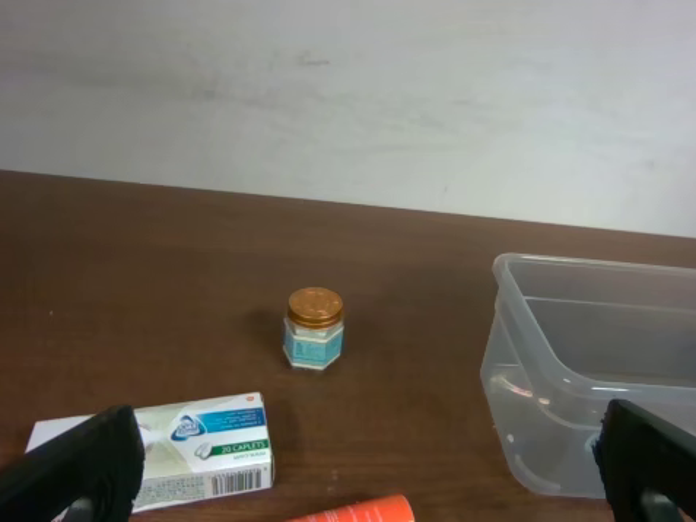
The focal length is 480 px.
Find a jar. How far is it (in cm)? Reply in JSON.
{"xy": [312, 322], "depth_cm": 33.1}
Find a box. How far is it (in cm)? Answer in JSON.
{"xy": [206, 435], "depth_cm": 26.0}
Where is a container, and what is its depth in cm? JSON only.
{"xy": [683, 340], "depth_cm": 36.9}
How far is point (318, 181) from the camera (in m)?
0.621
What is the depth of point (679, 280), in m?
0.340
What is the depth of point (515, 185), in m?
0.636
